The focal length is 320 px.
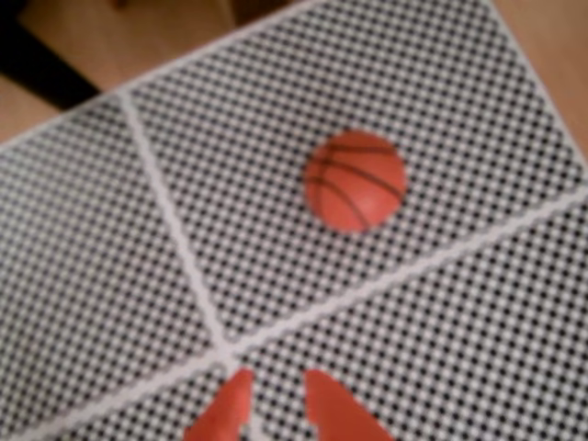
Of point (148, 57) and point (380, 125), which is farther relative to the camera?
point (148, 57)

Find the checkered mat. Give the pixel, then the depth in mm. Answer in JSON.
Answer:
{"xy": [139, 258], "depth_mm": 220}

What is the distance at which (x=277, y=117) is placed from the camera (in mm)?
224

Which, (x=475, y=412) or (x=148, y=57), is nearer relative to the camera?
(x=475, y=412)

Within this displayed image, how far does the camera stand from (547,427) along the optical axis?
195 millimetres

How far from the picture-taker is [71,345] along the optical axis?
218 mm

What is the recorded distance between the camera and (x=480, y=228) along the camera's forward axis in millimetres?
212

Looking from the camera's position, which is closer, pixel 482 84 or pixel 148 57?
pixel 482 84

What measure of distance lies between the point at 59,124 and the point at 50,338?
0.15 m

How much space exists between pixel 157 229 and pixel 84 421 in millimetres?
138

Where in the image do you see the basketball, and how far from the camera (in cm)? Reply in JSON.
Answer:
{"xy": [356, 180], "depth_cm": 16.8}

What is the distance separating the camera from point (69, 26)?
76.6 centimetres

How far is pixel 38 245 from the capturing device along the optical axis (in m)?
0.22

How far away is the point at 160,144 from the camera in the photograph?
8.88 inches

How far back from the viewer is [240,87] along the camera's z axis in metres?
0.23

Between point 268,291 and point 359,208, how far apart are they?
0.09 metres

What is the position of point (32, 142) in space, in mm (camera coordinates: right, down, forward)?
(-190, -60, 232)

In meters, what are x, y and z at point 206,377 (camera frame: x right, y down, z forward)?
(-0.058, 0.102, 0.214)

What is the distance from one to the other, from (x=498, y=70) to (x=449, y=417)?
0.23 metres
